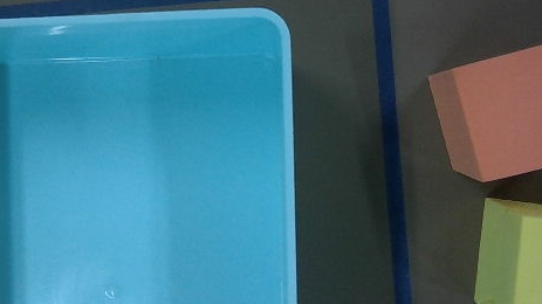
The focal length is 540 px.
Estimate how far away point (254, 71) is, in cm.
35.0
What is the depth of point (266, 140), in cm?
34.9
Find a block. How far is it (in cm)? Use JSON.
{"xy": [516, 114], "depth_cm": 28.0}
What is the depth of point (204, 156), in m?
0.353
